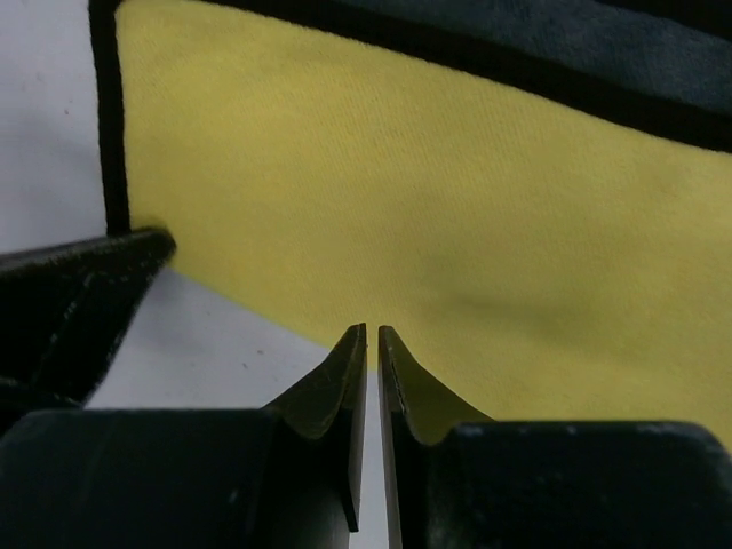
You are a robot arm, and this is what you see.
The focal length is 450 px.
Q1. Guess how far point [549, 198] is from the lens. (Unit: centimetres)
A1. Roughly 14.8 centimetres.

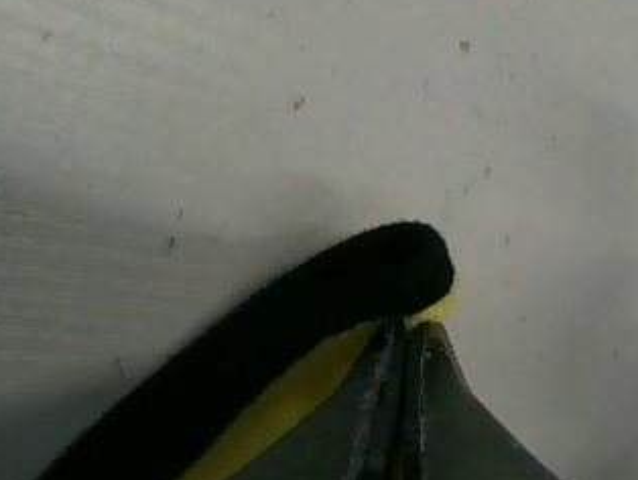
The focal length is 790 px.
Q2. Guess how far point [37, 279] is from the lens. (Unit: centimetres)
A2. Roughly 12.7 centimetres.

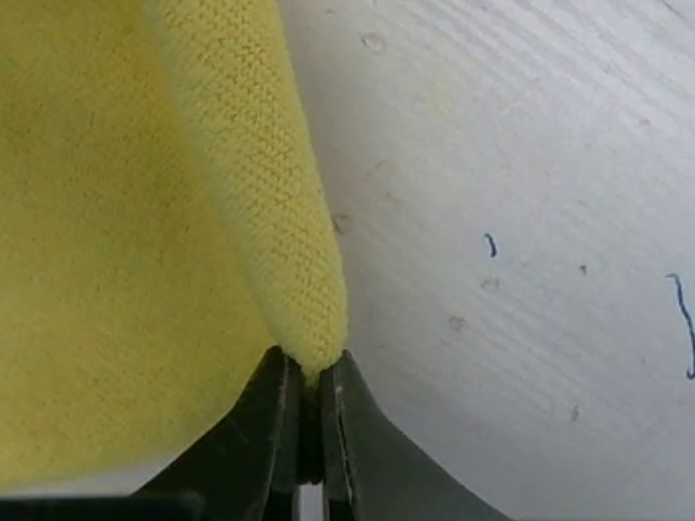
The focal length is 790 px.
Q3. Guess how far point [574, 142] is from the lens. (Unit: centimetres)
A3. Roughly 15.6 centimetres.

